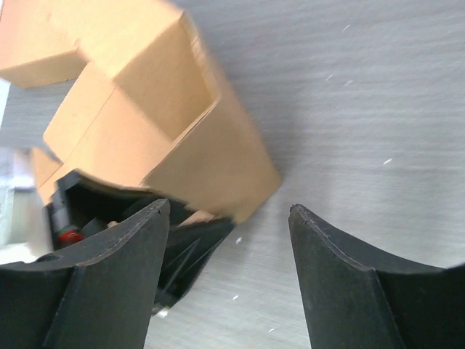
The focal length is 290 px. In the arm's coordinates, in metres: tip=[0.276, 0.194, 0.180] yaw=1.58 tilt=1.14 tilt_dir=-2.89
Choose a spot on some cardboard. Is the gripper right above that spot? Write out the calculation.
Cardboard: at (144, 130)
Spot straight below the gripper: (304, 221)
Gap right in the image: about -0.217 m
Gap up in the image: about 0.128 m
Image right, in the arm's axes = (cos(yaw), sin(yaw)) = (cos(1.58), sin(1.58)) = (-0.009, 1.000)
Image up, in the arm's axes = (-sin(yaw), cos(yaw)) = (-1.000, -0.009)
Move = gap right * image right + gap up * image up = -0.217 * (-0.009, 1.000) + 0.128 * (-1.000, -0.009) = (-0.126, -0.218) m
Goal = tip + move = (0.276, 0.194) + (-0.126, -0.218) = (0.150, -0.024) m
Distance to move = sqrt((-0.126)^2 + (-0.218)^2) = 0.252 m
Lined up (within 0.02 m)? 0.252 >= 0.02, so no
